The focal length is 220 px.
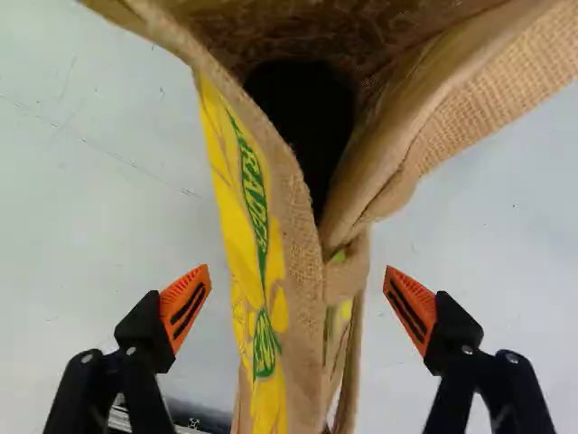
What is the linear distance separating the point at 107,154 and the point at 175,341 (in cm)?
35.9

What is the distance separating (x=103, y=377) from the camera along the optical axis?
101 millimetres

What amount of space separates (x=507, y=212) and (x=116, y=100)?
67.3cm

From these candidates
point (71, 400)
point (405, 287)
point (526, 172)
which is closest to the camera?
point (71, 400)

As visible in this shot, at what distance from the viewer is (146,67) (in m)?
0.31

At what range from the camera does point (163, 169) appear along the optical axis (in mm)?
345

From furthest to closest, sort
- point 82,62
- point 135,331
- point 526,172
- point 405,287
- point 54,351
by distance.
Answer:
point 54,351
point 526,172
point 82,62
point 405,287
point 135,331

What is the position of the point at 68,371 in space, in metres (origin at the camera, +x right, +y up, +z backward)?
(-0.104, -0.066, -0.094)

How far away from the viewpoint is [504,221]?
0.39 m

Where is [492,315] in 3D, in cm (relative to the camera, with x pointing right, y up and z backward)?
(39.9, -18.3, -43.2)

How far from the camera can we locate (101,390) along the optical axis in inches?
3.94

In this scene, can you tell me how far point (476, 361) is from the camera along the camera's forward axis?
100mm

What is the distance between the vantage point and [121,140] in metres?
0.33

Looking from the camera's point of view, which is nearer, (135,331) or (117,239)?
(135,331)

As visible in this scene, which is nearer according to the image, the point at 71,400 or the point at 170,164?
the point at 71,400

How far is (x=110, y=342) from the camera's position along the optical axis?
420 millimetres

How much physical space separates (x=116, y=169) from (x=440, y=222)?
1.807 feet

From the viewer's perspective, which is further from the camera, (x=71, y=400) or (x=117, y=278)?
(x=117, y=278)

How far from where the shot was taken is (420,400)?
1.581ft

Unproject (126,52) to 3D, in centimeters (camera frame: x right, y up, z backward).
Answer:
(-24.7, 25.0, -30.4)

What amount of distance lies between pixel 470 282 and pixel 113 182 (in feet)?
2.17

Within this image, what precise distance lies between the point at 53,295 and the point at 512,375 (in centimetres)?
63.2

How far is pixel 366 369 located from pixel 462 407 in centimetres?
44.8
